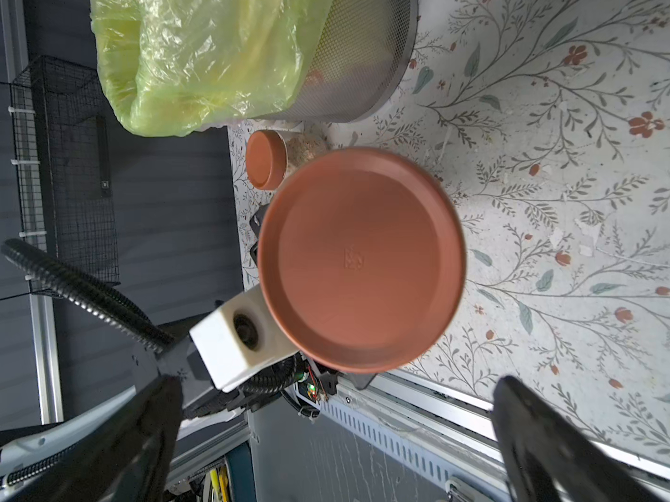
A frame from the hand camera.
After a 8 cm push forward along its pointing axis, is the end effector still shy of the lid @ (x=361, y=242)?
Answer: no
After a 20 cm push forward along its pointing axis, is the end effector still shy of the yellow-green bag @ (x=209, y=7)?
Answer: no
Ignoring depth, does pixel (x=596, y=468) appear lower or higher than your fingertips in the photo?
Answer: lower
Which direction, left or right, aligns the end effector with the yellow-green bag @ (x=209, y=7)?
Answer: left
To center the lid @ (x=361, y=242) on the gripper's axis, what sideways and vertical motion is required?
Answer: 0.7 cm to the right; 2.5 cm up
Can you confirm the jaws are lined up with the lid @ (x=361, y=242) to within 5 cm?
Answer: yes
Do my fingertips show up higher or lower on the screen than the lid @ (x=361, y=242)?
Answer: lower
